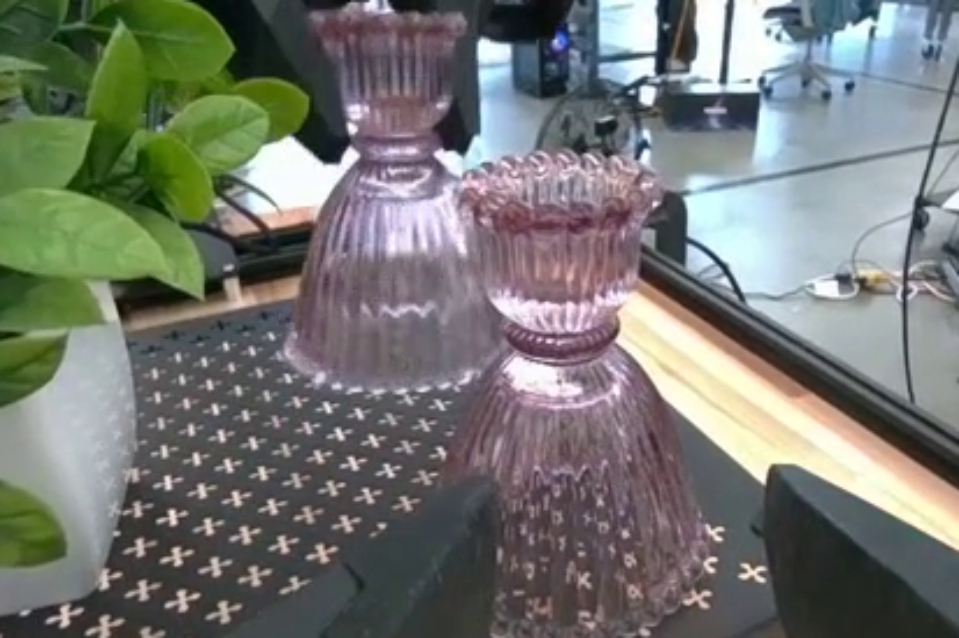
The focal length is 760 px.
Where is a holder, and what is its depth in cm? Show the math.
Position in the image: (388, 203)
Edges: (388, 387), (420, 13)
Apparent size = √((420 − 388)² + (387 − 13)²) = 375 px
Actual size ≈ 9.3 cm
Depth = focal length × actual size ÷ apparent size = 760 × 9.3 ÷ 375 = 18.8 cm
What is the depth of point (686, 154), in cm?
374.5
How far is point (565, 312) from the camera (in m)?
0.137
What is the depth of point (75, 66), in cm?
13.7
